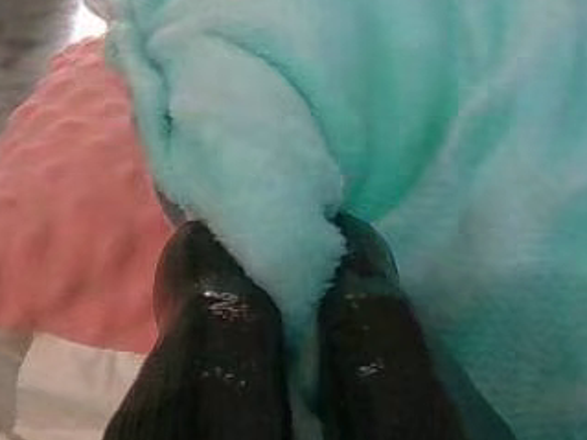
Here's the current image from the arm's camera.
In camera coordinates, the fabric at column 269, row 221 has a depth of 79 mm.
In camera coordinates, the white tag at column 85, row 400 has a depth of 227 mm.
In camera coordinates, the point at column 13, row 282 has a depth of 220 mm.
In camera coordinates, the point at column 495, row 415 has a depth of 71 mm.
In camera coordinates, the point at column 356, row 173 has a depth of 105 mm.
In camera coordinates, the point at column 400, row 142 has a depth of 111 mm.
